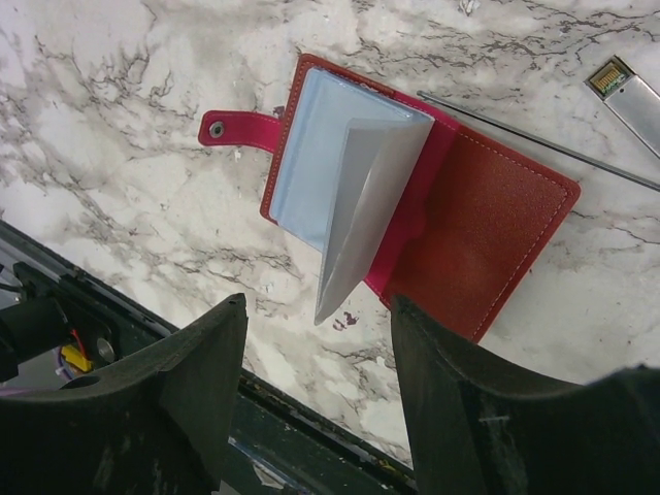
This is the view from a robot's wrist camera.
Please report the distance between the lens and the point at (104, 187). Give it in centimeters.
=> That's 36.2 centimeters.
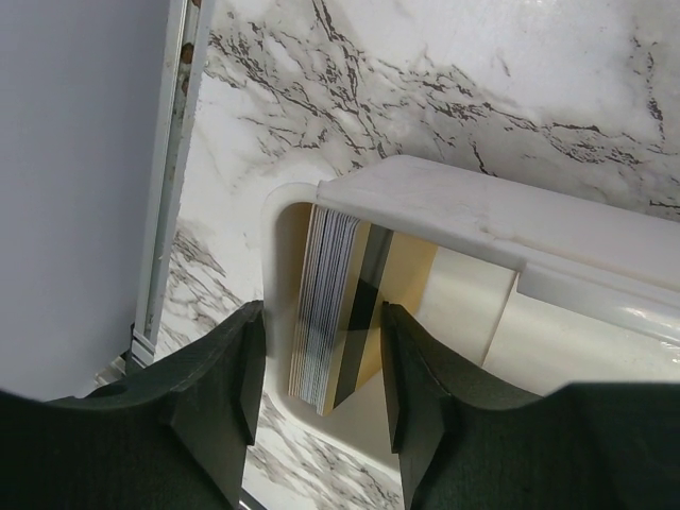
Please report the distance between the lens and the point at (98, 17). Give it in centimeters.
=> That's 18.9 centimeters.
